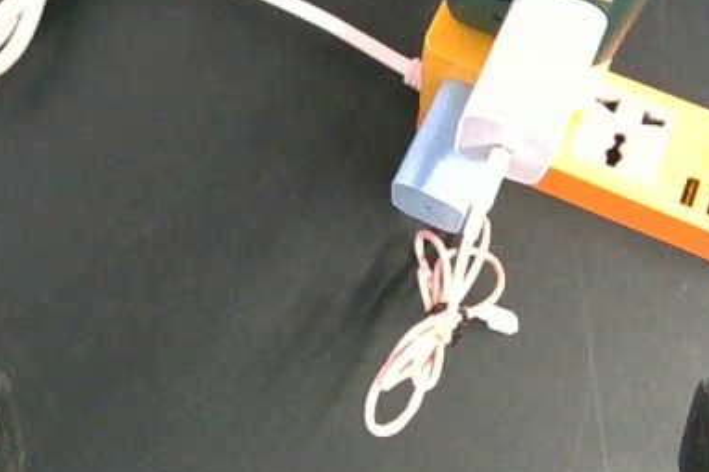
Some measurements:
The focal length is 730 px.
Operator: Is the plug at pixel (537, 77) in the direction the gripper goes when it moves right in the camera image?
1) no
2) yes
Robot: 2
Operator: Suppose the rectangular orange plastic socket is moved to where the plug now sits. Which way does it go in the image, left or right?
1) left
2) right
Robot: 1
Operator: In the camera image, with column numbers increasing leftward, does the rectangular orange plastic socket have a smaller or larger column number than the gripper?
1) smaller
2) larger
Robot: 1
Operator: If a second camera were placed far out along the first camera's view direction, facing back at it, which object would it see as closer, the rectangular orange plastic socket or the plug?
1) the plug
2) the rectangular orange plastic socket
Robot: 2
